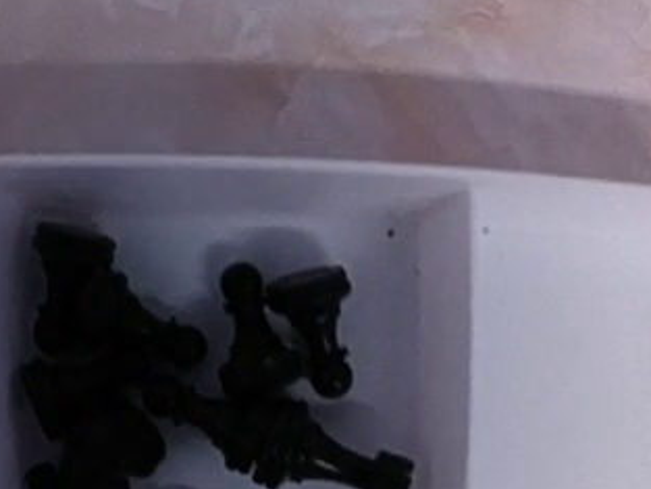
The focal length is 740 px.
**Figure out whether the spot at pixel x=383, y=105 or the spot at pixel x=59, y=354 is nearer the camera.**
The spot at pixel x=59, y=354.

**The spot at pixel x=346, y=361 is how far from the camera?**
Approximately 5.5 in.

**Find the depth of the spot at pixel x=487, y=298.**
Approximately 5.9 in.

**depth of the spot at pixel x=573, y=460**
Approximately 5.9 in.

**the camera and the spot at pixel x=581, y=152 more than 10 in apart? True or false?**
False.

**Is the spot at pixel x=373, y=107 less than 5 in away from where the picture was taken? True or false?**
False.

